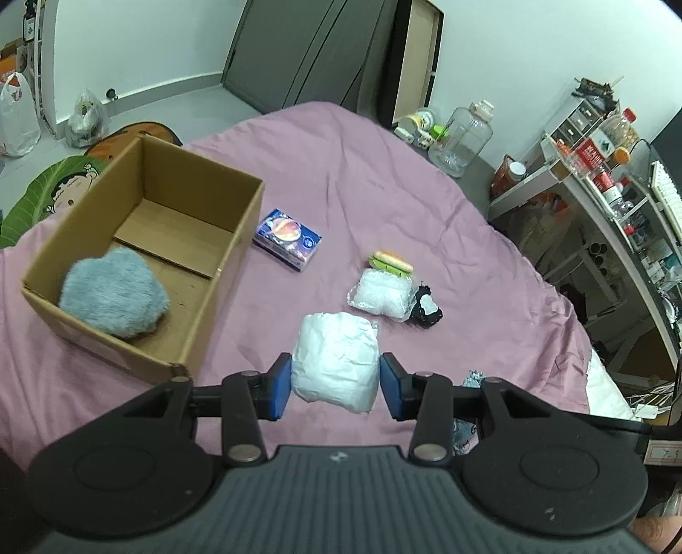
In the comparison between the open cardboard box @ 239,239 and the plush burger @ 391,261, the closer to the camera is the open cardboard box.
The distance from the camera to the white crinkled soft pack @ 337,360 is 13.3 centimetres.
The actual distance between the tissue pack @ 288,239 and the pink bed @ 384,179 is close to 26.5 centimetres.
